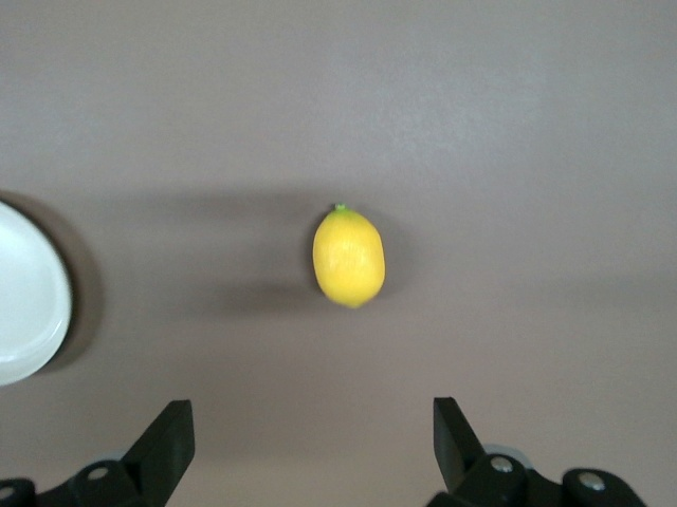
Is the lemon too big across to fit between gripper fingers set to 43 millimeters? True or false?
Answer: True.
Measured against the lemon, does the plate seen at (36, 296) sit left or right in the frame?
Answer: Left.
